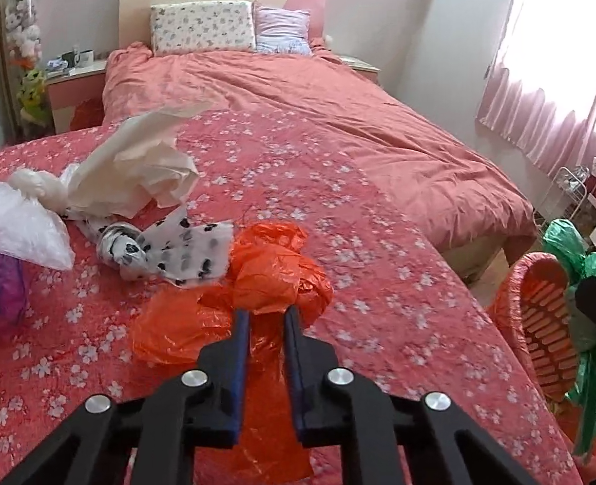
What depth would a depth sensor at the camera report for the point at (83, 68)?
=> Its depth is about 1.36 m.
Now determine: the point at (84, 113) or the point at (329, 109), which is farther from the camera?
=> The point at (84, 113) is further away.
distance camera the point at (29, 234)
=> The point at (29, 234) sits about 0.12 m away.
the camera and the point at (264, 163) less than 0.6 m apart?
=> Yes.
